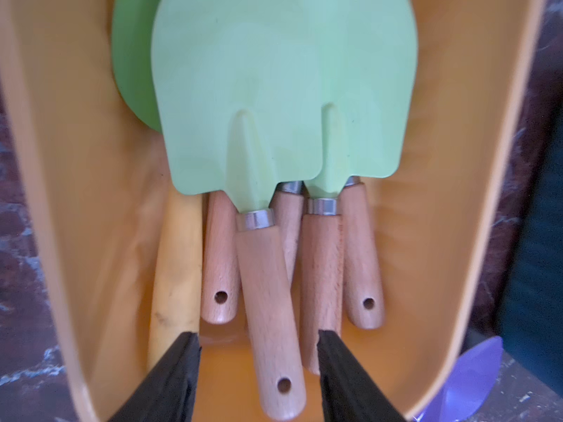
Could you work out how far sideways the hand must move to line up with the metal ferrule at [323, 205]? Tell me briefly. That's 0.034 m to the right.
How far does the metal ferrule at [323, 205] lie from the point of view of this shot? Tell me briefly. Somewhere near 0.123 m.
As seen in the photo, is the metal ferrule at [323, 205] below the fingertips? No.
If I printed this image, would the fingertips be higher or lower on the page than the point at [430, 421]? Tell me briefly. The fingertips are higher in the image.
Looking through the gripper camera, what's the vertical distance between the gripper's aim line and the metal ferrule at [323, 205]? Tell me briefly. Looks like 0.034 m up.
